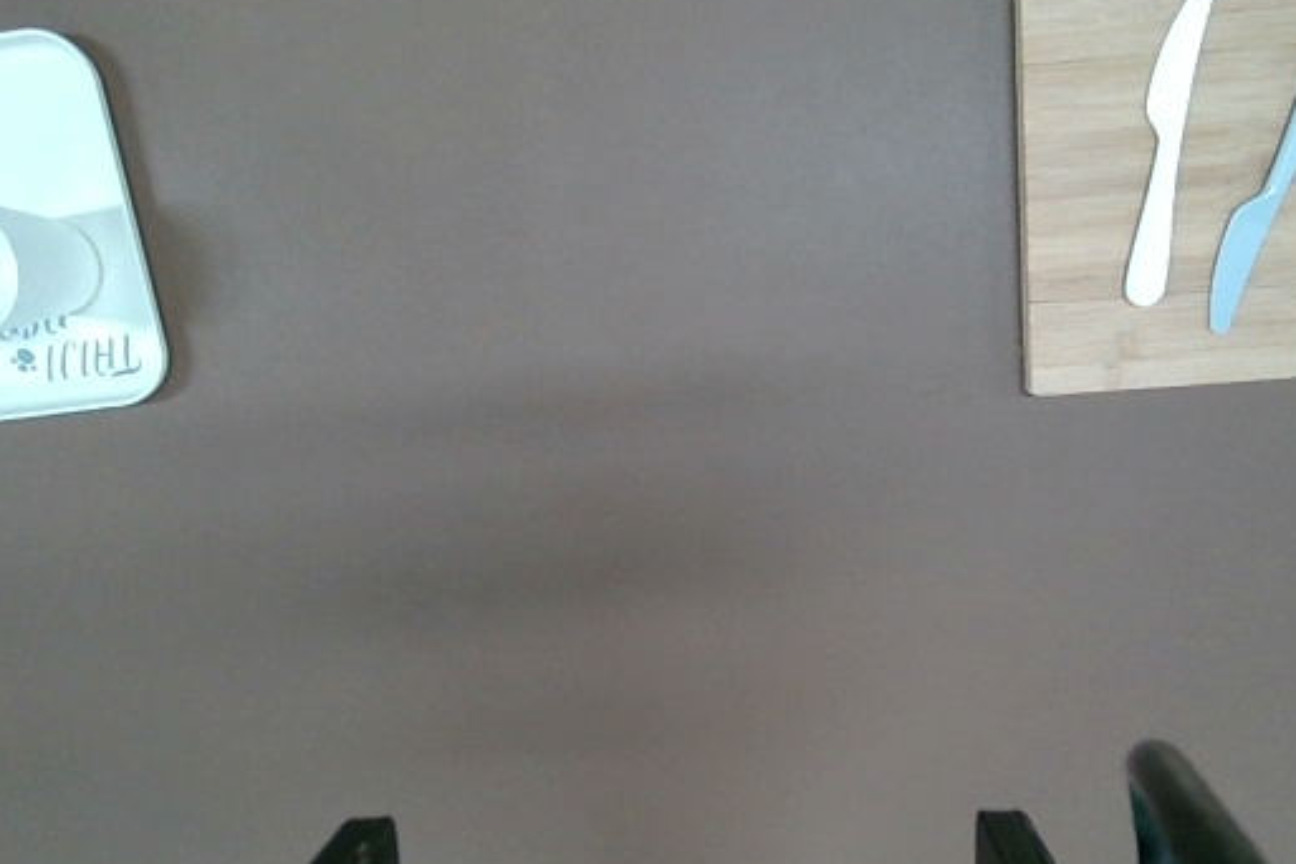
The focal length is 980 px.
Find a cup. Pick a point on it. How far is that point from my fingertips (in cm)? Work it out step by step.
Where the fingertips would meet: pixel (687, 827), depth ~ 16.4 cm
Cup: pixel (13, 266), depth ~ 52.5 cm
Ahead = object depth - fingertip depth = 52.5 - 16.4 = 36.1 cm
Right of the fingertips ~ -38.9 cm
Down from the fingertips ~ -17.1 cm
Straight-line distance = sqrt(ahead**2 + right**2 + down**2) = sqrt(36.1**2 + (-38.9)**2 + (-17.1)**2) = 55.8 cm
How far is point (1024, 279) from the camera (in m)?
0.572
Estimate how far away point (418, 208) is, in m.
0.582
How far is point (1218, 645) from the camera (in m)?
0.623
